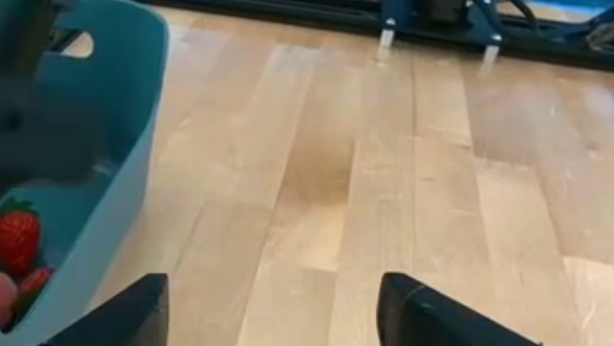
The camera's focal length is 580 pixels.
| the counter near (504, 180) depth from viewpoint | 0.457 meters |
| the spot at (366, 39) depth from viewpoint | 0.638 meters |
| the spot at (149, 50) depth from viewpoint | 0.337 meters |
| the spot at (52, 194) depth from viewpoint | 0.368 meters |
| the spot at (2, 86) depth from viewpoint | 0.156 meters |
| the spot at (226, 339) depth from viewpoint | 0.299 meters |
